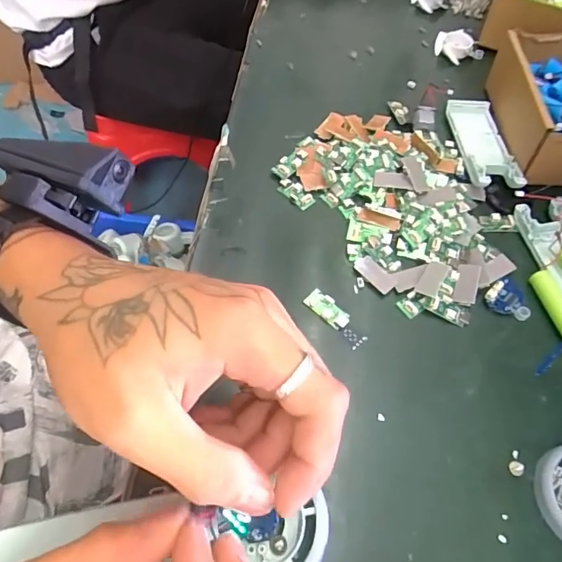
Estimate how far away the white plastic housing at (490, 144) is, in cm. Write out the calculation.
Opposite edges: (469, 100), (512, 188)
Real size ≈ 8.4 cm
Size in the image = √((512 − 469)² + (188 − 100)²) = 98 px
Focal length ≈ 470 px
Depth = focal length × real size ÷ size in the image = 470 × 8.4 ÷ 98 = 40.3 cm
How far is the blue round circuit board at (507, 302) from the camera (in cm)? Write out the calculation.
Opposite edges: (501, 279), (522, 321)
Real size ≈ 3.2 cm
Size in the image = √((522 − 501)² + (321 − 279)²) = 47 px
Depth = focal length × real size ÷ size in the image = 470 × 3.2 ÷ 47 = 32.0 cm
